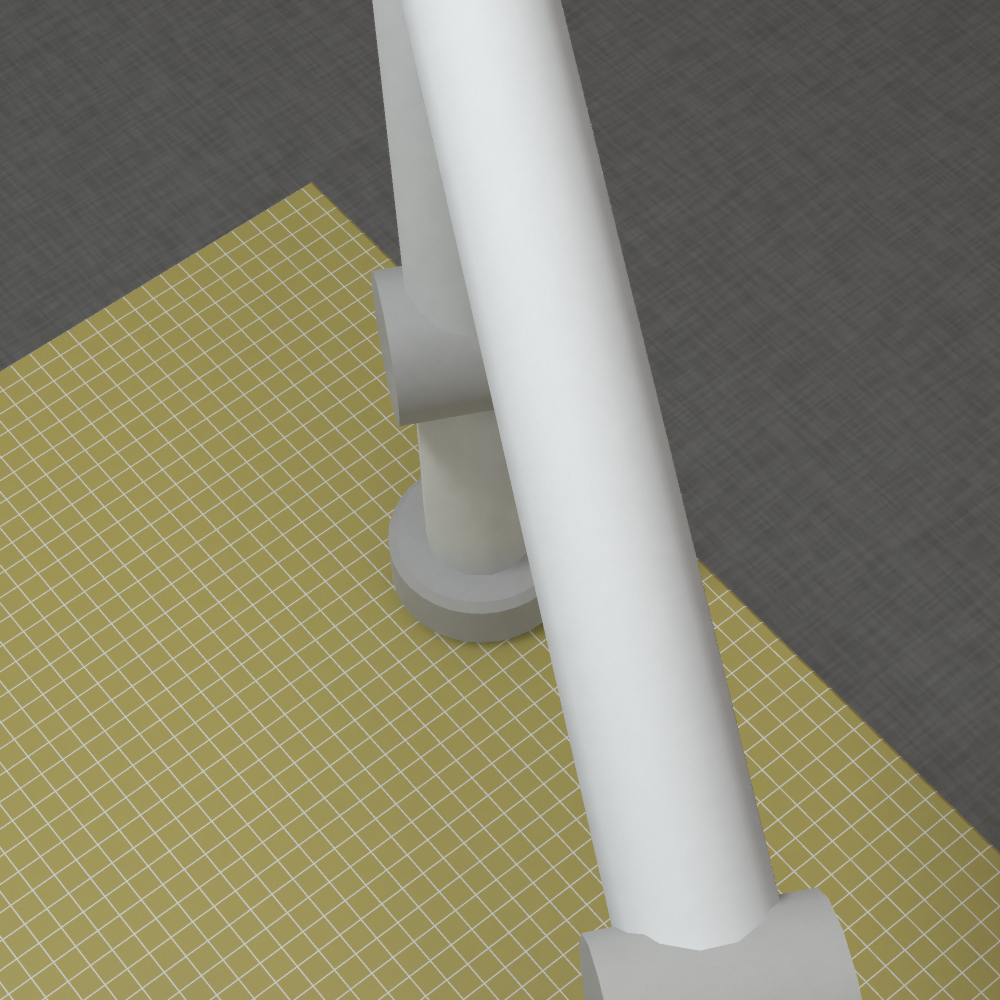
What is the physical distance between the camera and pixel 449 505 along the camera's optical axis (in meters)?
1.113

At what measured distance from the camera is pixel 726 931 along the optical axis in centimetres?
71.9

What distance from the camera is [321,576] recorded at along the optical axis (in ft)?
3.938

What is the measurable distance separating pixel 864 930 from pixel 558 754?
0.538 ft

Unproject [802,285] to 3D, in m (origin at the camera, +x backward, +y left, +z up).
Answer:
(-2.292, -0.287, 0.203)

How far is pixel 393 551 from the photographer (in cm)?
116.9

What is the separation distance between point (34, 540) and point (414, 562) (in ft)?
0.658

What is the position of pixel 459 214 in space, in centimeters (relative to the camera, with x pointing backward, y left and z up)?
(-78.6, 1.3, 9.3)

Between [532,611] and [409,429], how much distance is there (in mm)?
139

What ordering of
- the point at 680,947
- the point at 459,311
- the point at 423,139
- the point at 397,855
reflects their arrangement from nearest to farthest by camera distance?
the point at 680,947 < the point at 423,139 < the point at 459,311 < the point at 397,855

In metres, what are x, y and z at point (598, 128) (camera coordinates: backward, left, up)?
(-2.409, -0.098, 0.370)

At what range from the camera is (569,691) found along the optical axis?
75.0 cm

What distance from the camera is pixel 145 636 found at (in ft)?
3.882

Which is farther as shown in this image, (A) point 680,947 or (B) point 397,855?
(B) point 397,855

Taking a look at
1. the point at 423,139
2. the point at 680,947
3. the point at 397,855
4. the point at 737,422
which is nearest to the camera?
the point at 680,947

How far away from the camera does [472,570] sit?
1.154 meters

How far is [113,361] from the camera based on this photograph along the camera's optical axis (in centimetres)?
127.8

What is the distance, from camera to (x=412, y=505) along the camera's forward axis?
3.873 feet

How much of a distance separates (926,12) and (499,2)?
5.873 ft

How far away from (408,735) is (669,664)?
42.8 cm

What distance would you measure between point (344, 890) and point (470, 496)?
0.189 meters

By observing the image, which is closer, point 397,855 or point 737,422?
point 397,855
